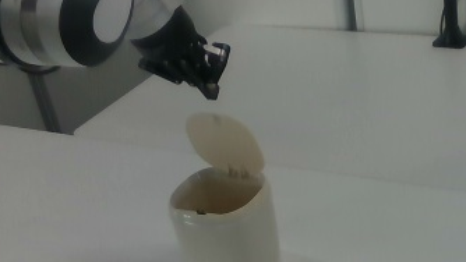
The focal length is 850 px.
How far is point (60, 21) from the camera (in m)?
0.82
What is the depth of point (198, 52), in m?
1.04
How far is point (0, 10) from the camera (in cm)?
85.1
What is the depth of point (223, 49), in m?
1.05
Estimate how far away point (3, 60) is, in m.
0.90
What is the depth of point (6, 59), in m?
0.89
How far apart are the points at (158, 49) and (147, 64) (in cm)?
9.2
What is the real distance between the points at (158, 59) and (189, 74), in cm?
8.0
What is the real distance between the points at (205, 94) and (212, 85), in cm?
2.2
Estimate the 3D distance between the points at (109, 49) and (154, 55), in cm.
14.5
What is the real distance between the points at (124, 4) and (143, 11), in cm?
6.9
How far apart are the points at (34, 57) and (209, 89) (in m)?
0.29
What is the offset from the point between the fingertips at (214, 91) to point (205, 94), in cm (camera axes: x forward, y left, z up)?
-1.3, 0.9, -0.6
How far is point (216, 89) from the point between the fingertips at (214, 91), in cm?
2.1
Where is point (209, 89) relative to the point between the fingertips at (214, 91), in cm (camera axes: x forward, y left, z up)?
-2.3, 0.2, -0.2
